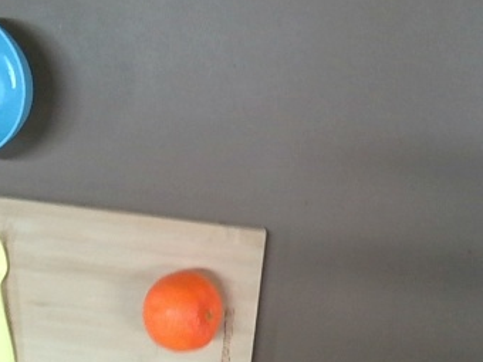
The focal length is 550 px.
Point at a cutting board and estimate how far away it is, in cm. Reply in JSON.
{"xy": [87, 264], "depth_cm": 55.4}
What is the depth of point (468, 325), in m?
0.556
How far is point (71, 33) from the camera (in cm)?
51.9
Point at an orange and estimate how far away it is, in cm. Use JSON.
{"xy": [185, 304], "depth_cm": 48.8}
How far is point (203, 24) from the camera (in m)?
0.510
